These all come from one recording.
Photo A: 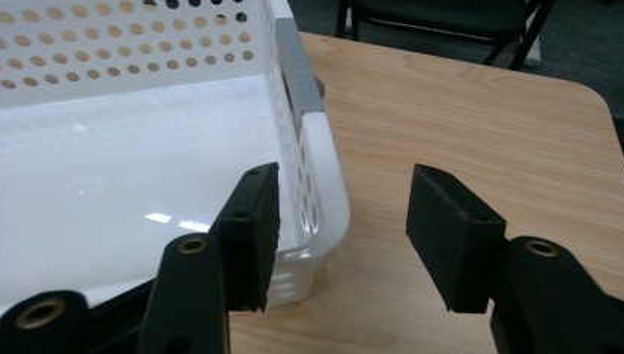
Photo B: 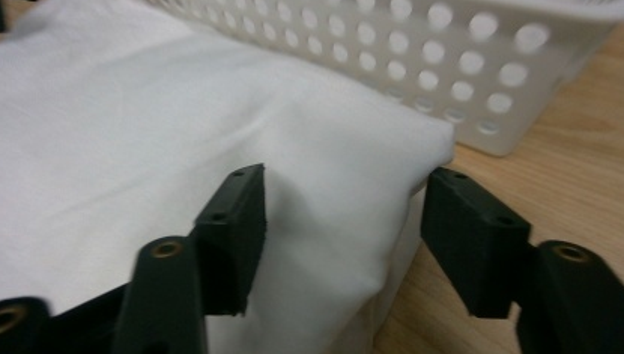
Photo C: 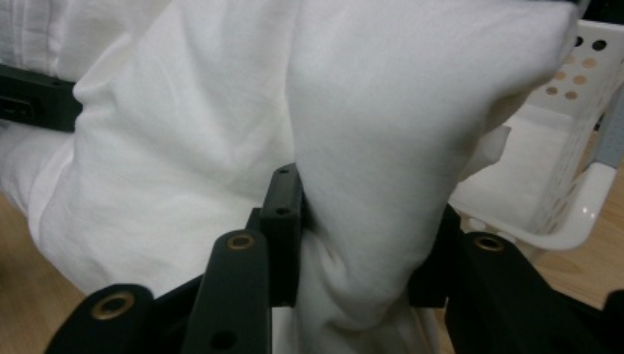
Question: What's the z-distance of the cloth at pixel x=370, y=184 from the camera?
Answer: About 7.1 cm.

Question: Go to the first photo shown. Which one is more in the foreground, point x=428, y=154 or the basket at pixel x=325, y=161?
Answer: The basket at pixel x=325, y=161, by the look of it.

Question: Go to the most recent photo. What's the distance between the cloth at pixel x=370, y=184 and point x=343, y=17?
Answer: 4.0 cm or so.

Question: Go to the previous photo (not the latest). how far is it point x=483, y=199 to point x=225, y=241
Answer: approx 6.1 cm

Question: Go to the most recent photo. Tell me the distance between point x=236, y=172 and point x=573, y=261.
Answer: Estimated: 24.1 cm.

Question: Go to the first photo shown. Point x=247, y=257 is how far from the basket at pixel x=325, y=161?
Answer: roughly 6.3 cm

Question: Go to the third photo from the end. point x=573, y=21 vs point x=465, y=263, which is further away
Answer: That's point x=573, y=21.

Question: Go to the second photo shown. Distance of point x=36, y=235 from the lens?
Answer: It's 16.2 cm away.

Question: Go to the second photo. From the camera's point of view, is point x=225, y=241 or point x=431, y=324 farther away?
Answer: Point x=431, y=324 is further away.

